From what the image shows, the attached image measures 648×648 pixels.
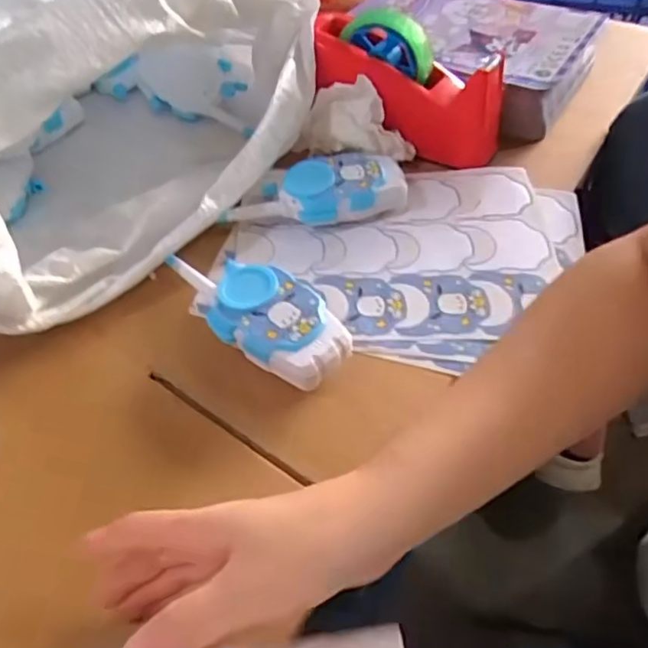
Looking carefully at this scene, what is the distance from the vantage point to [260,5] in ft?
1.75

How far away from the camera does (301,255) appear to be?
1.621ft

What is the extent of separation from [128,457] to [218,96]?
0.40 m

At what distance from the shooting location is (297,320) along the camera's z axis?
0.41 meters

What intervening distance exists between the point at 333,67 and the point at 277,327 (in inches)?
11.15

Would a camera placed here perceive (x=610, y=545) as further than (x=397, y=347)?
Yes

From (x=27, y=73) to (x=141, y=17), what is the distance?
0.10 m

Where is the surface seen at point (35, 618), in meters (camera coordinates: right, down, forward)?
(-0.162, 0.163, 0.337)

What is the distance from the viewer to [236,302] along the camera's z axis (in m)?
0.42

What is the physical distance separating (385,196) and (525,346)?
0.743 feet

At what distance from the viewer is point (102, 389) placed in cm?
41.5

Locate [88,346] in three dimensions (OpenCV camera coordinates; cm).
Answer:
(-18.0, 1.6, 43.7)

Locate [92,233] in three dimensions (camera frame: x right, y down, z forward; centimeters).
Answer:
(-19.5, -7.7, 47.4)

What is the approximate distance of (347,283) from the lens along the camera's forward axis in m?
0.48

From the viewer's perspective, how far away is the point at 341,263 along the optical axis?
0.49 meters

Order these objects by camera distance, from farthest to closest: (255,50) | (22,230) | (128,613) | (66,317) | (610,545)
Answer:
1. (610,545)
2. (255,50)
3. (22,230)
4. (66,317)
5. (128,613)

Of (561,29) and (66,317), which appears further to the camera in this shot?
(561,29)

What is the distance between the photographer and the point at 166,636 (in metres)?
0.25

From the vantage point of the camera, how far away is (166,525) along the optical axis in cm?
28.4

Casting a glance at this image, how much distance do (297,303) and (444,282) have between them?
127 millimetres

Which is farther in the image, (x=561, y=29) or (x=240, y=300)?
(x=561, y=29)

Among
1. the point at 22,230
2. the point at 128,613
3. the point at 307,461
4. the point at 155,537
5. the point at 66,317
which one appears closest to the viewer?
the point at 155,537
